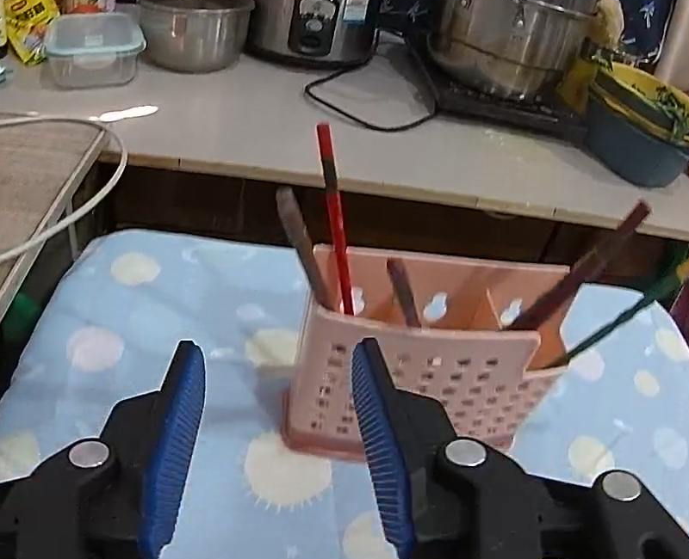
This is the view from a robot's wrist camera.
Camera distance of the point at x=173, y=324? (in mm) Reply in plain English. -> Looking through the camera, the point at x=173, y=324 is about 435 mm away.
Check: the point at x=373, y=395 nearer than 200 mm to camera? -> yep
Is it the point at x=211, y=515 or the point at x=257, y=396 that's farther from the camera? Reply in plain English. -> Of the point at x=211, y=515 and the point at x=257, y=396, the camera is farther from the point at x=257, y=396.
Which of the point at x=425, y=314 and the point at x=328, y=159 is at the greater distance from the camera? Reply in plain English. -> Between the point at x=425, y=314 and the point at x=328, y=159, the one lying at greater depth is the point at x=425, y=314.
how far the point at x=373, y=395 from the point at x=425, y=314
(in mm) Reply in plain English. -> The point at x=425, y=314 lies at a distance from the point at x=373, y=395 of about 268 mm.
